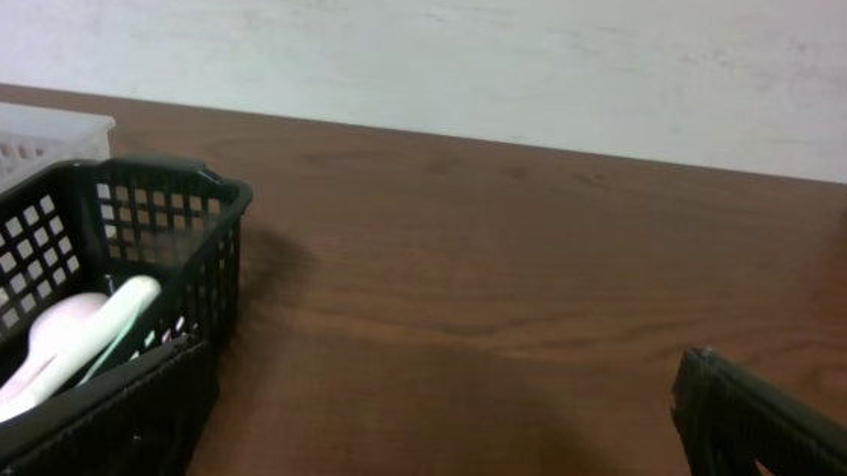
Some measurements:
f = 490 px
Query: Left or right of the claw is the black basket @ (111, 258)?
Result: left
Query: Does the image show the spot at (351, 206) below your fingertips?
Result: no
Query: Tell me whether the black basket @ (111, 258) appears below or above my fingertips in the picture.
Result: above
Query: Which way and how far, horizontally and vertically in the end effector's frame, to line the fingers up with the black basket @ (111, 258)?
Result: left: 22.3 cm, then down: 10.0 cm
